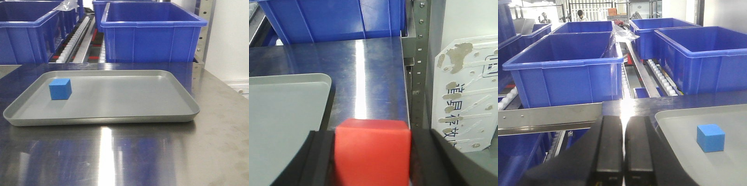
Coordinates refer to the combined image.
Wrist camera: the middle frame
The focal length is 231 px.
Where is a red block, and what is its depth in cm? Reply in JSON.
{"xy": [373, 158], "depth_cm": 9.9}
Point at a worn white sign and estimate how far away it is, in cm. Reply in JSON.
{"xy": [471, 91], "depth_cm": 94.9}
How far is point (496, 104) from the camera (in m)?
1.01
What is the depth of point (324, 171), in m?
0.08
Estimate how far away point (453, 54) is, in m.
0.83
